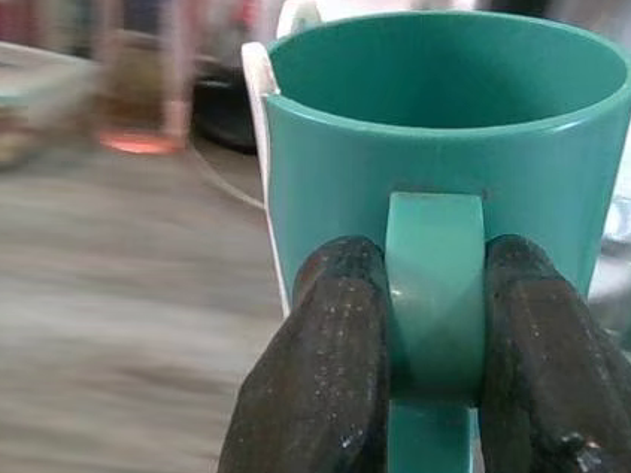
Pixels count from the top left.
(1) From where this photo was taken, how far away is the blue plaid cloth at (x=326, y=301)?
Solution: There isn't a blue plaid cloth in this view.
